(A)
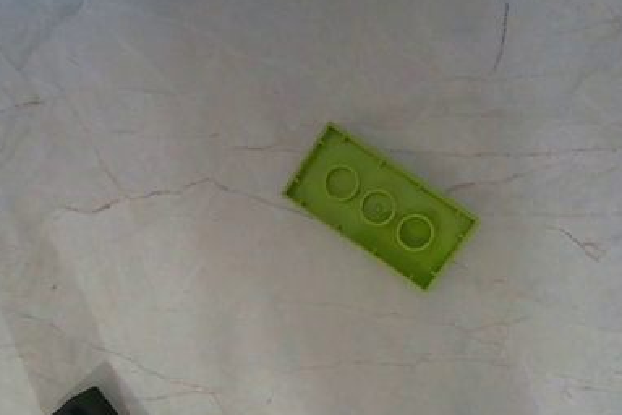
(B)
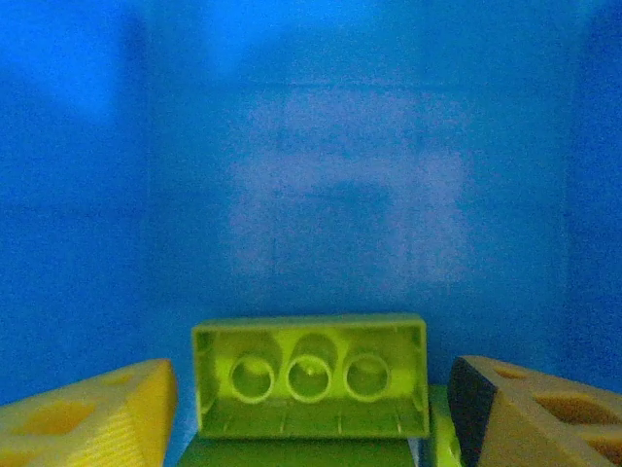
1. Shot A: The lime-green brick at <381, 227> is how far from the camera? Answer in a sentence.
It's about 23.1 cm away.
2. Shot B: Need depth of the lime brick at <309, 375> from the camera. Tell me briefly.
Somewhere near 11.2 cm.
